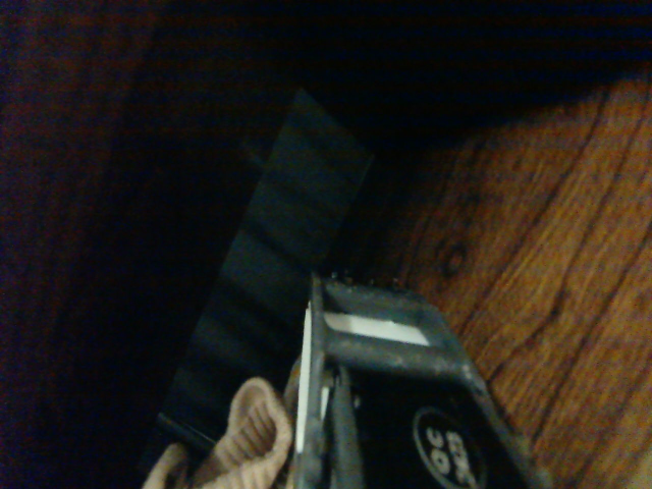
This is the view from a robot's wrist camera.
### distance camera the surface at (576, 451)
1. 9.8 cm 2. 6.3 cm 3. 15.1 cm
2

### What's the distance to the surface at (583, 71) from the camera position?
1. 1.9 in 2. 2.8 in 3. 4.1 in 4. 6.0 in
3

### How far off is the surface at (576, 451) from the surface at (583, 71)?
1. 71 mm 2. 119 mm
2

